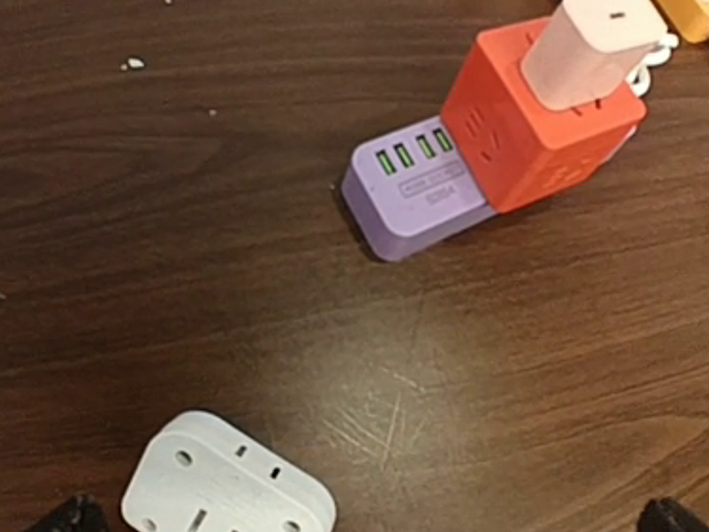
Query: I'd like to know the distance between point (619, 283) and point (469, 381). Give it in centimetres. Leave out the unit.
Result: 10
Query: What distance is point (501, 233) from the camera at? Give it in centimetres. Leave out the unit.
Result: 32
Query: how far away is point (469, 381) from the camera in this shot
Give it in centimetres. Leave out the unit.
Result: 29
Query: Between point (86, 106) and point (116, 33), what's the distance? Give it in centimetres. Leave out the unit.
Result: 5
Query: Estimate the real-world distance between point (501, 233) and point (685, 394). Give it in centimetres. Leave out the unit.
Result: 13
Query: So how far away from us is point (685, 394) in this picture? Give it in centimetres. Leave out the unit.
Result: 30
